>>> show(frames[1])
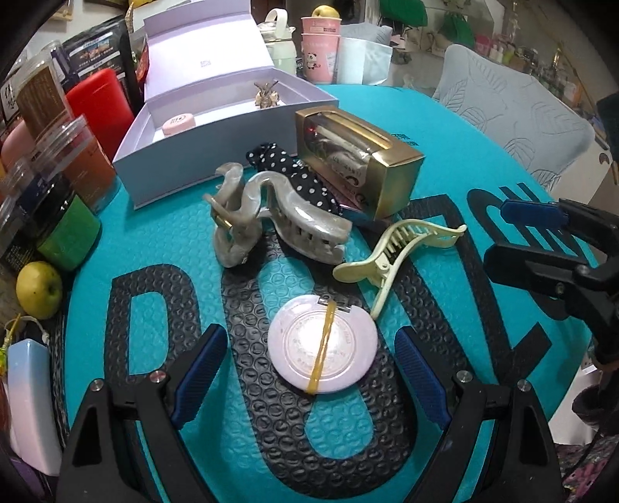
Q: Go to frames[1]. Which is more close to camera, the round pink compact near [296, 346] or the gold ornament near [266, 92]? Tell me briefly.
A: The round pink compact, I think.
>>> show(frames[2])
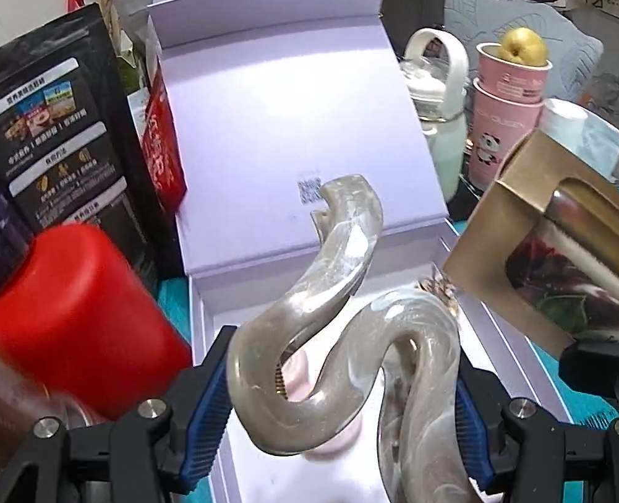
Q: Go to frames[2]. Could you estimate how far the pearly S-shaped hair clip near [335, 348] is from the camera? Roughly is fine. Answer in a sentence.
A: It's 9cm away.
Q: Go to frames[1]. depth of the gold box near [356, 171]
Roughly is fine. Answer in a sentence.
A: That's 14cm.
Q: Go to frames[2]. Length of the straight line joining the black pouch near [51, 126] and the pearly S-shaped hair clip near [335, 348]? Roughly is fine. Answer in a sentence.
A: That's roughly 25cm.
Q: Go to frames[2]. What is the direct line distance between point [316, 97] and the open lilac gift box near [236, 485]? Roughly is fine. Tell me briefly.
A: 32cm or so.
